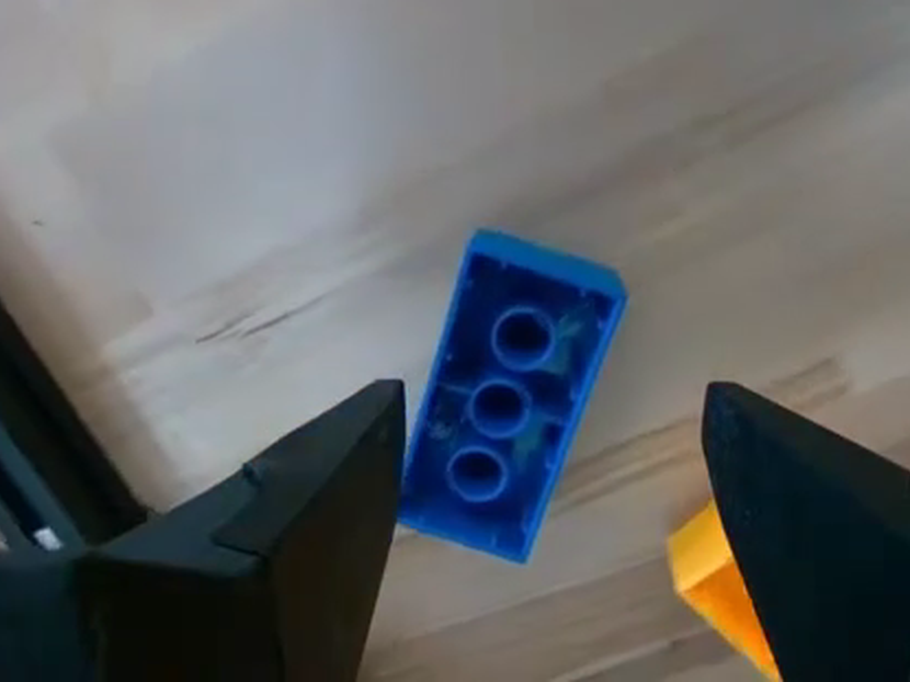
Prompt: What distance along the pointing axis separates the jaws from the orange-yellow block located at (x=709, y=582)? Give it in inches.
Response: 1.3

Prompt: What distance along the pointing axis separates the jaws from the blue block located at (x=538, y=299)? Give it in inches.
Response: 1.6

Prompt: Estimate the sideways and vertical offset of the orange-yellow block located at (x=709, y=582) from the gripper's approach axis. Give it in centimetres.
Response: right by 3.7, down by 6.1

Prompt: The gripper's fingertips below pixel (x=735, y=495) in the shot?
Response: no

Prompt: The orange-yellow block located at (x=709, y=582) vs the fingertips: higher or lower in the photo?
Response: lower

